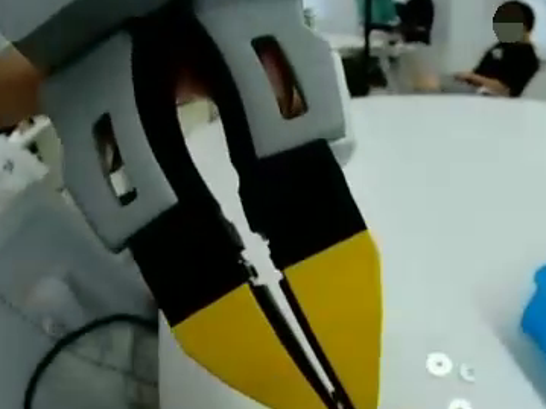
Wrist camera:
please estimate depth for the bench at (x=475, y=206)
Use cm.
Close to 31.5 cm.

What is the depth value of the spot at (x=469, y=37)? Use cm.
Around 271.4 cm.

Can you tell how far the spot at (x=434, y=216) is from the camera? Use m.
It's roughly 0.310 m from the lens.

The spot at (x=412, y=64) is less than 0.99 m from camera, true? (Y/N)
N.

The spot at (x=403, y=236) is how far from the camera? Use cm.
Depth: 29.2 cm.

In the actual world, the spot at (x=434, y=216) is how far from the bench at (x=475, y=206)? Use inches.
Just about 2.4 in.

